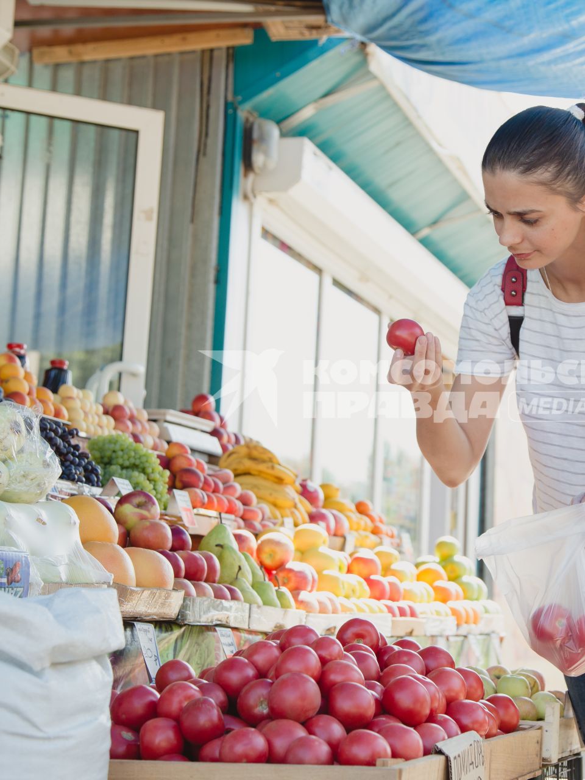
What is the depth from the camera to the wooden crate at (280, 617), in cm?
331.4
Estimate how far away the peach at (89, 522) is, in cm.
287.1
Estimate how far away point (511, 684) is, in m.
2.918
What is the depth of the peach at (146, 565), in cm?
286.7
